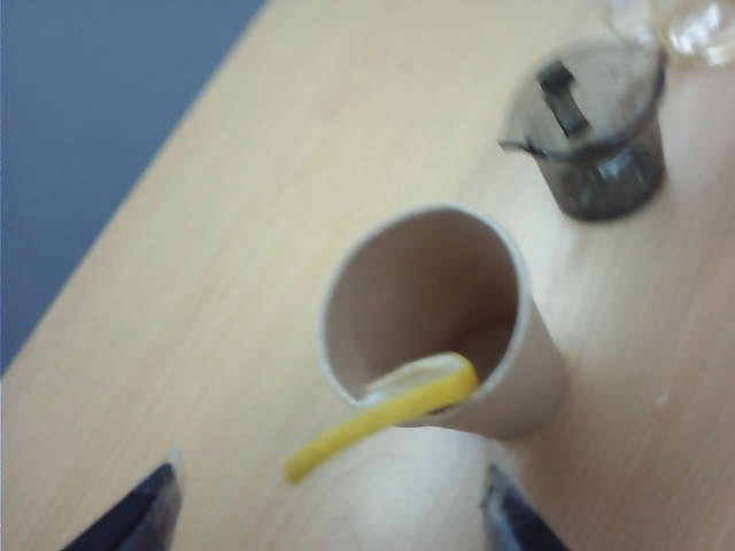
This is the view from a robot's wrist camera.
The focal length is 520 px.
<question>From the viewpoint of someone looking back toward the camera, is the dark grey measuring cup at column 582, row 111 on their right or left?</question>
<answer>left</answer>
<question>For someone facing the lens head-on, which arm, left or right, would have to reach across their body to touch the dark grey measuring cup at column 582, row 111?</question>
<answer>right</answer>
